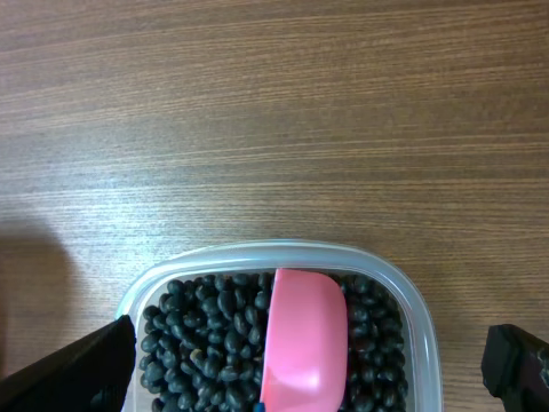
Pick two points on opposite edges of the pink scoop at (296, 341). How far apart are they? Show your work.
True span ≈ 3.4 cm
Edges: (267, 339), (346, 346)
Span in pixels = √((346 − 267)² + (346 − 339)²) = 79 px
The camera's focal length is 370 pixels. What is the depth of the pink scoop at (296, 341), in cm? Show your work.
Distance = focal length × true span / span in pixels = 370 × 3.4 / 79 = 15.9 cm
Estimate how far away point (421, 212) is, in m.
0.236
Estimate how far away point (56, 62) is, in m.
0.320
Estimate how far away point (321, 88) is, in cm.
26.3
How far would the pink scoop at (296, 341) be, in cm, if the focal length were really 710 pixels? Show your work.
Distance = focal length × true span / span in pixels = 710 × 3.4 / 79 = 30.6 cm
